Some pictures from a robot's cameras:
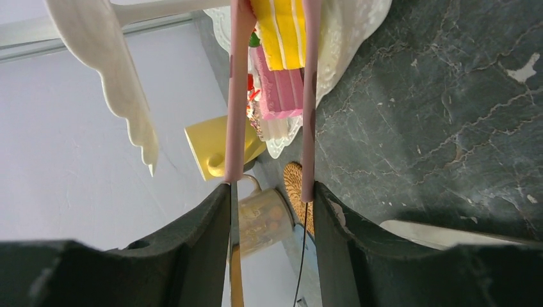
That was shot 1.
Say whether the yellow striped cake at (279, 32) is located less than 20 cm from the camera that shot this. yes
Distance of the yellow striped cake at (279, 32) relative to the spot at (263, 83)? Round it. about 6 cm
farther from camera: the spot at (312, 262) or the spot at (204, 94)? the spot at (204, 94)
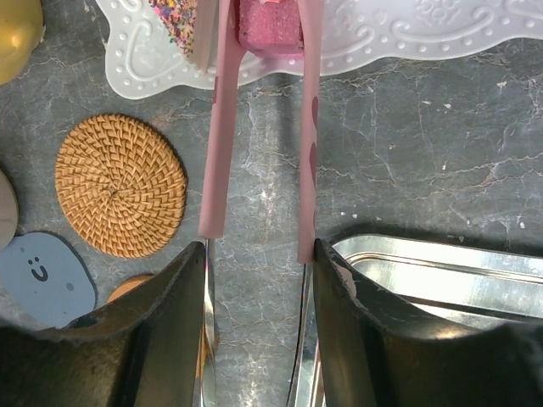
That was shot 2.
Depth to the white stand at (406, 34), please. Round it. about 17 cm
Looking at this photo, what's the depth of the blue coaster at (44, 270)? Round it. about 28 cm
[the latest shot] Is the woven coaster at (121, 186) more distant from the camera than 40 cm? no
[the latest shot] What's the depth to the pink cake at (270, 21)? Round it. about 15 cm
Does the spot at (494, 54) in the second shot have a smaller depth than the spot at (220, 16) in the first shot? yes
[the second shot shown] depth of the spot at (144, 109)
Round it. about 23 cm
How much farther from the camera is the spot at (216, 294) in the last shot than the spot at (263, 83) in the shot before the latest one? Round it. 4 cm
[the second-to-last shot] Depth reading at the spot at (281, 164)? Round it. about 39 cm
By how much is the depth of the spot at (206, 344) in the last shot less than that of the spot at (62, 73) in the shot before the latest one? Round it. 28 cm
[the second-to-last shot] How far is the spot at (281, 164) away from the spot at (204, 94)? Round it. about 33 cm
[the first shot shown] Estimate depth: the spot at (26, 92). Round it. about 53 cm
